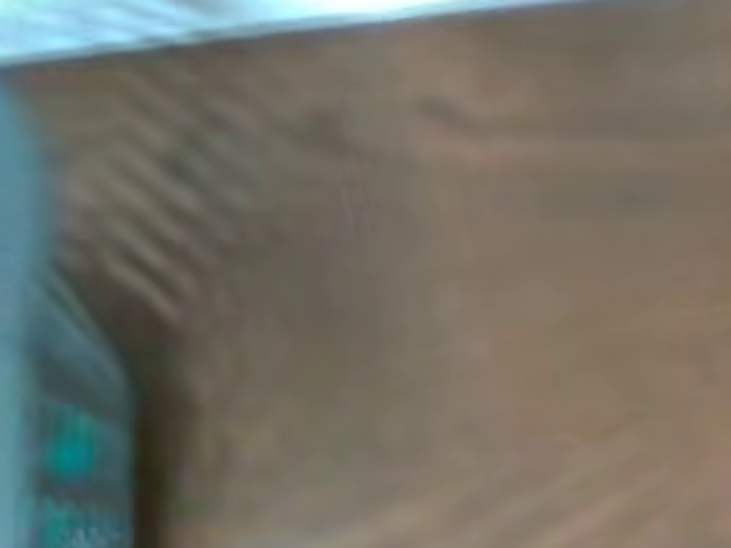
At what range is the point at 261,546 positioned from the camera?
1.536 ft

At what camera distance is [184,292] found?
510mm

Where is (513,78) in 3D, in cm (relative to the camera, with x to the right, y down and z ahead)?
(9.7, -12.9, 54.5)

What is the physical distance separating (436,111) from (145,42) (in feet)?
0.678

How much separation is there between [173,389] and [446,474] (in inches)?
6.46

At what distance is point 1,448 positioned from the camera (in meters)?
0.210

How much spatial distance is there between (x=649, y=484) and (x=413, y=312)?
159mm

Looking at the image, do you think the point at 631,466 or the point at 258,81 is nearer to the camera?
the point at 631,466

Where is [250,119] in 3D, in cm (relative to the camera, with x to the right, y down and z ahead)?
(-7.6, -10.2, 54.3)

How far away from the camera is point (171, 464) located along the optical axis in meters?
0.482

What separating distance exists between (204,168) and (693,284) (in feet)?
1.011

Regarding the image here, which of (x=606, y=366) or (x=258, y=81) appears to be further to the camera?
(x=258, y=81)

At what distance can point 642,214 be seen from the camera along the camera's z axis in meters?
0.515

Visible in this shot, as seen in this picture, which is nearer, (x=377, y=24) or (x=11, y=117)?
(x=11, y=117)

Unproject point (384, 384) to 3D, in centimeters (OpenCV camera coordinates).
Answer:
(1.0, 6.3, 49.1)

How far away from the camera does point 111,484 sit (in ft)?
1.327

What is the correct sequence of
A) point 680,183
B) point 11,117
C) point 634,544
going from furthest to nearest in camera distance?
point 680,183 > point 634,544 > point 11,117

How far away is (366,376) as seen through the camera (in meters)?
0.493

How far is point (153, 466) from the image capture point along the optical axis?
0.482 metres

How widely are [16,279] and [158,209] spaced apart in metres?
0.309

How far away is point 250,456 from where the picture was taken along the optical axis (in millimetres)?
482

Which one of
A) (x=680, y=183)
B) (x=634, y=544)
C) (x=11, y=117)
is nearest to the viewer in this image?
(x=11, y=117)
